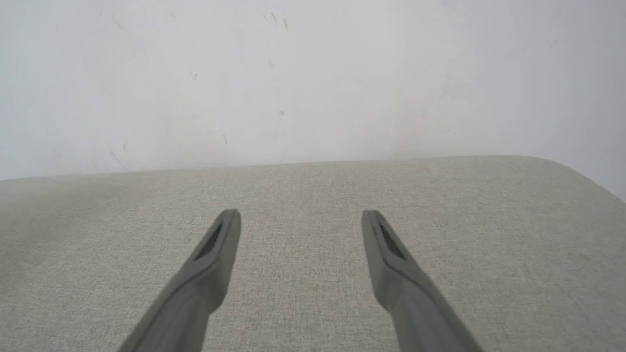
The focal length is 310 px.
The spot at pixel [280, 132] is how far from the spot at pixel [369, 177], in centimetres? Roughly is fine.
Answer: 26 cm
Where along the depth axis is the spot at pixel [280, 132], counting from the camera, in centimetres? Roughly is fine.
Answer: 60 cm
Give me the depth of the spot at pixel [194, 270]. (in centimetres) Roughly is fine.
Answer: 8 cm
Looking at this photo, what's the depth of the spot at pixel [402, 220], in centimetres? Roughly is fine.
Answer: 31 cm
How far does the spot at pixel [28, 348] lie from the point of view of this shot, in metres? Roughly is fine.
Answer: 0.20 m
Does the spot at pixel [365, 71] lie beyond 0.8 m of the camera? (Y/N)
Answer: N
